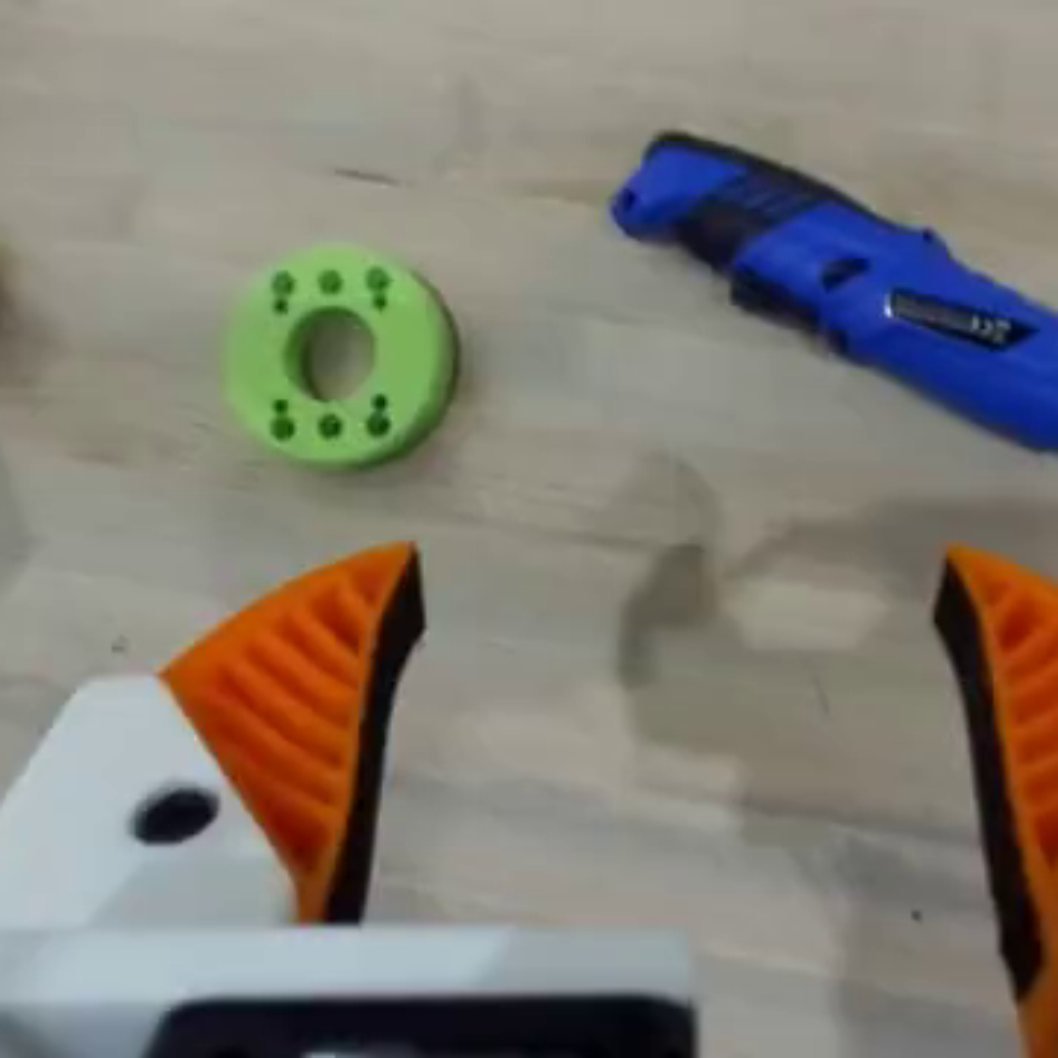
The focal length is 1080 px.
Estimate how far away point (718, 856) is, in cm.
42.2
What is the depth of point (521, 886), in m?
0.43
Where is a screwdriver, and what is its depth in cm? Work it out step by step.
Position in the image: (894, 289)
Edges: (876, 368), (940, 242)
Span in pixels = √((940 − 876)² + (368 − 242)²) = 141 px
Physical span ≈ 5.1 cm
Distance = focal length × physical span / span in pixels = 1080 × 5.1 / 141 = 39.1 cm
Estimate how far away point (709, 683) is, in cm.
42.6
